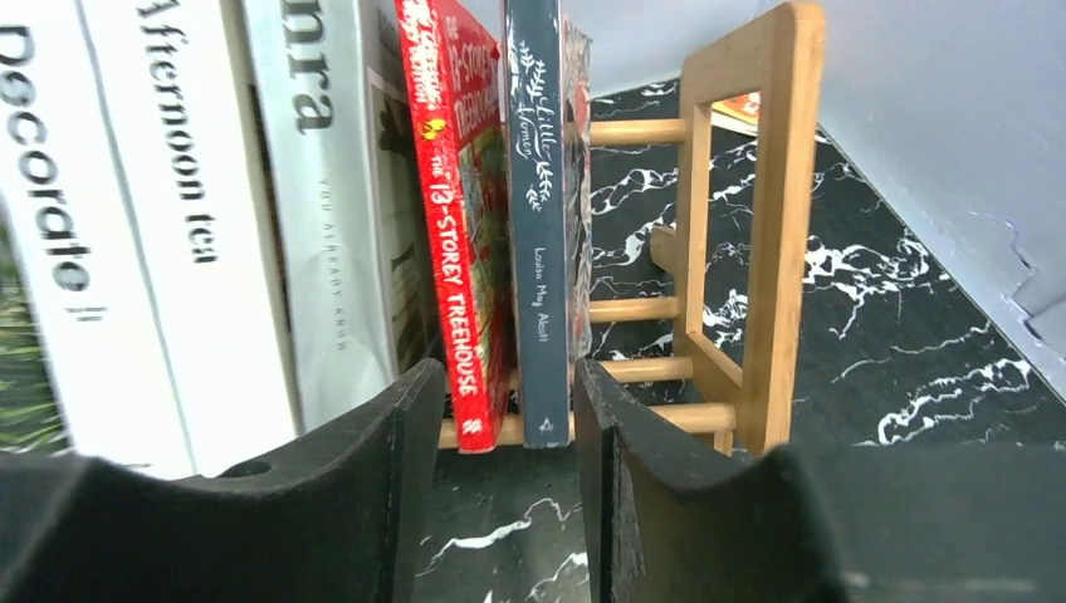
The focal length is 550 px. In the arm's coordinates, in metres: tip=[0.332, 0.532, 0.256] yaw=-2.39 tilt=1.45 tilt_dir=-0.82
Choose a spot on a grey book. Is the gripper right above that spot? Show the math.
Grey book: pixel (549, 126)
Going straight down, the gripper lands at: (520, 533)
Gap right in the image ≈ 0.015 m
Gap up in the image ≈ 0.113 m
Image right, in the arm's axes = (cos(yaw), sin(yaw)) = (cos(-2.39), sin(-2.39)) = (-0.731, -0.683)
Image up, in the arm's axes = (-sin(yaw), cos(yaw)) = (0.683, -0.731)
Move = gap right * image right + gap up * image up = 0.015 * (-0.731, -0.683) + 0.113 * (0.683, -0.731) = (0.066, -0.093) m
Goal = tip + move = (0.332, 0.532) + (0.066, -0.093) = (0.398, 0.439) m
Distance to move = sqrt(0.066^2 + (-0.093)^2) = 0.114 m
Lined up (within 0.02 m)? 0.114 >= 0.02, so no
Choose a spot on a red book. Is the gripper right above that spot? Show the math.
Red book: pixel (445, 43)
Going straight down, the gripper lands at: (520, 533)
Gap right in the image ≈ -0.024 m
Gap up in the image ≈ 0.131 m
Image right, in the arm's axes = (cos(yaw), sin(yaw)) = (cos(-2.39), sin(-2.39)) = (-0.731, -0.683)
Image up, in the arm's axes = (-sin(yaw), cos(yaw)) = (0.683, -0.731)
Move = gap right * image right + gap up * image up = -0.024 * (-0.731, -0.683) + 0.131 * (0.683, -0.731) = (0.107, -0.079) m
Goal = tip + move = (0.332, 0.532) + (0.107, -0.079) = (0.439, 0.453) m
Distance to move = sqrt(0.107^2 + (-0.079)^2) = 0.133 m
Lined up (within 0.02 m)? 0.133 >= 0.02, so no
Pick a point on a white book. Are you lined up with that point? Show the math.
White book: pixel (60, 182)
Going straight down, the gripper lands at: (520, 533)
Gap right in the image ≈ -0.152 m
Gap up in the image ≈ 0.071 m
Image right, in the arm's axes = (cos(yaw), sin(yaw)) = (cos(-2.39), sin(-2.39)) = (-0.731, -0.683)
Image up, in the arm's axes = (-sin(yaw), cos(yaw)) = (0.683, -0.731)
Move = gap right * image right + gap up * image up = -0.152 * (-0.731, -0.683) + 0.071 * (0.683, -0.731) = (0.160, 0.052) m
Goal = tip + move = (0.332, 0.532) + (0.160, 0.052) = (0.492, 0.584) m
Distance to move = sqrt(0.160^2 + 0.052^2) = 0.168 m
Lined up (within 0.02 m)? 0.168 >= 0.02, so no
